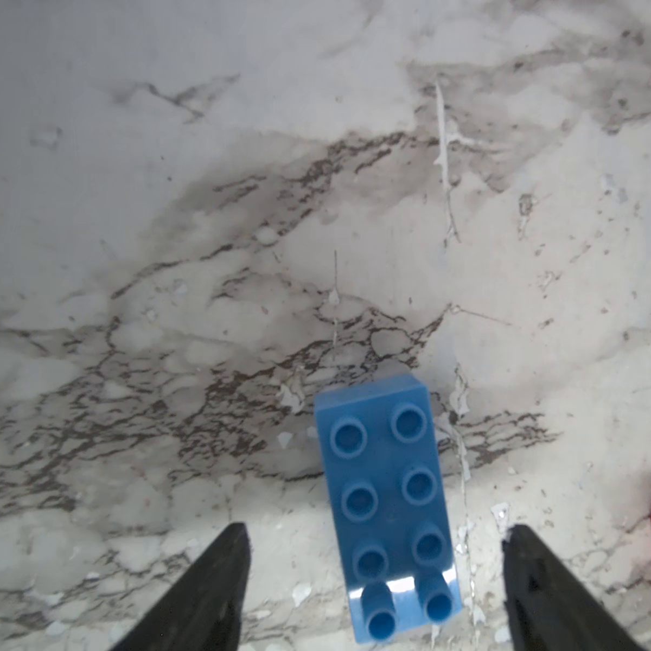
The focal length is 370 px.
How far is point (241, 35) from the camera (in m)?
0.107
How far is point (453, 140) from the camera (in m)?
0.118
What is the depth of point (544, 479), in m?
0.128
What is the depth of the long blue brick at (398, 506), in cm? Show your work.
Physical size ≈ 3.0 cm
Edge pixels: (333, 517), (445, 499)
Size in the image = √((445 - 333)² + (517 - 499)²) = 113 px
Distance = focal length · physical size / size in the image = 370 · 3.0 / 113 = 9.8 cm
